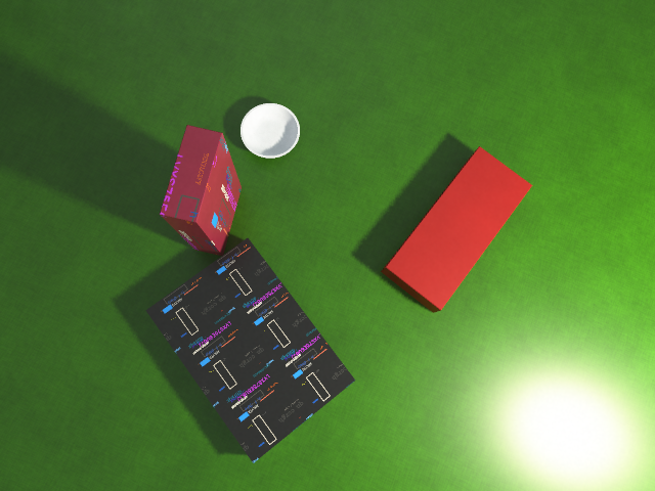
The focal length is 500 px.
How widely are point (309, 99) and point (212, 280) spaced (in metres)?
0.297

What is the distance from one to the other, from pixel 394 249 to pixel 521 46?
37.9cm

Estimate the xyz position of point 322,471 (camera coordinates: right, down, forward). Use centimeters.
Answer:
(-0.6, 27.9, 61.4)

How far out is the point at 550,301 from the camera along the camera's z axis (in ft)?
2.217

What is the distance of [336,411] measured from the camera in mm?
629

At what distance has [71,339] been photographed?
0.630 meters

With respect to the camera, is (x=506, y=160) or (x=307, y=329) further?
(x=506, y=160)

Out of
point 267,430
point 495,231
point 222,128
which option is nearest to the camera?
point 267,430

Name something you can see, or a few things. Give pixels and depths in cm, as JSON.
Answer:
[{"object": "book", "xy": [250, 349], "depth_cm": 60.9}, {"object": "bowl", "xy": [270, 130], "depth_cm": 70.1}, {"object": "box", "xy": [456, 230], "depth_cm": 64.9}]

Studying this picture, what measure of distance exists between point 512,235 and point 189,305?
444mm

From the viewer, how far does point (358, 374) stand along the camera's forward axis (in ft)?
2.102

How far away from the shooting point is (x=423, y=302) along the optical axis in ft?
2.139

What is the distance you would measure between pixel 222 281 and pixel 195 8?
42.0cm

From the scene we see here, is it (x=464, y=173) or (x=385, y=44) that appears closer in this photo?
(x=464, y=173)

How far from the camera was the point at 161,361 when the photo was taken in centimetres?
63.0

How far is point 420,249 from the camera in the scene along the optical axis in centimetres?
64.1

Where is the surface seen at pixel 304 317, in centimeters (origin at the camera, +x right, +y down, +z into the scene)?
(-2.9, 9.0, 62.1)

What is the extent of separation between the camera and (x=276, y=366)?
0.606m
